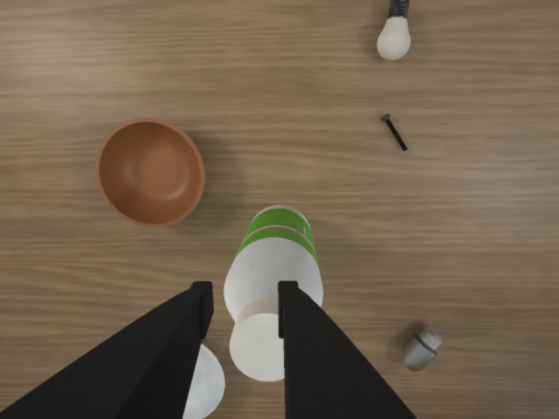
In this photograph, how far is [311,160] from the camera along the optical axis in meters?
0.289

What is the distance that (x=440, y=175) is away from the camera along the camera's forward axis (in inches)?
11.36

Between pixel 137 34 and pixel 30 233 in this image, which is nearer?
pixel 137 34

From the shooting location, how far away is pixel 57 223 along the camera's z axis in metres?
0.307

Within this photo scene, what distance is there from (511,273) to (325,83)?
0.223m

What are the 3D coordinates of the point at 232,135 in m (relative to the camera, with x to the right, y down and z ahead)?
(-0.038, -0.059, 0.287)

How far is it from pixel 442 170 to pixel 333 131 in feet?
0.307

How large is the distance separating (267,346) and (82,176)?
9.36 inches

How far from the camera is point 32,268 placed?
316 millimetres

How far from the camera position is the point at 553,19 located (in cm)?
26.3

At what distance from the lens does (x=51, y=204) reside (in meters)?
0.304

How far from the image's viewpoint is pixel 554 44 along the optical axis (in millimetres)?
267

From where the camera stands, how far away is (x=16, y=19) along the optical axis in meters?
0.275

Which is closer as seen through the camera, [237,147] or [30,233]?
[237,147]

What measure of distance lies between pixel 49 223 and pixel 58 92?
0.109 meters

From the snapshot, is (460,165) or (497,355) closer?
(460,165)

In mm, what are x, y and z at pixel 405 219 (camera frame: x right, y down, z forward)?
(105, 8, 297)
